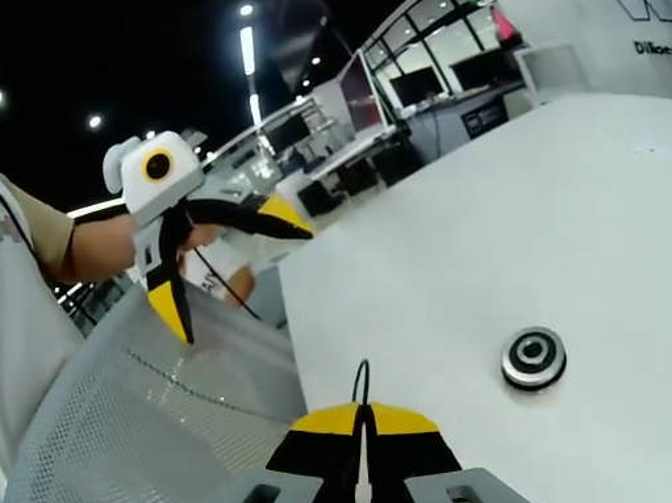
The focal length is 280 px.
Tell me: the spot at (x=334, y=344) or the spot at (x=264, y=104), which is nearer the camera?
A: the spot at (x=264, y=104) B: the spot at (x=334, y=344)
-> B
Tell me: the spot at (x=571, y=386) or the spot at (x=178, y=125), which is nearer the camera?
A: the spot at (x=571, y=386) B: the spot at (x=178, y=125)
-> A
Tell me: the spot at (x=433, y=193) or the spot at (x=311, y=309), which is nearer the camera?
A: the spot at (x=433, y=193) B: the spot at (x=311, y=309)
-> B
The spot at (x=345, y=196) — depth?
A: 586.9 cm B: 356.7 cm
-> B
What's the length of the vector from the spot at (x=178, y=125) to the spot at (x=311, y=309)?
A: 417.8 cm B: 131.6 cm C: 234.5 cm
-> A
